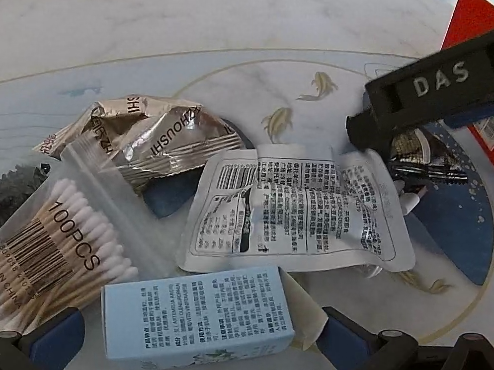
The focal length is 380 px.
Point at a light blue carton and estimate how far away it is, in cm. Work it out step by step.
Position in the image: (195, 319)
Endpoints: (103, 331), (288, 308)
Size in pixels = √((288 − 103)² + (331 − 308)²) = 186 px
Real size ≈ 6.9 cm
Distance = focal length × real size / size in pixels = 380 × 6.9 / 186 = 14.1 cm
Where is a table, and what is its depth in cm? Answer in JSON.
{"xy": [155, 21], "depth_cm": 34.2}
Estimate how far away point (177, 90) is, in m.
0.267
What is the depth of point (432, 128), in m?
0.251
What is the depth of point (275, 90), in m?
0.268
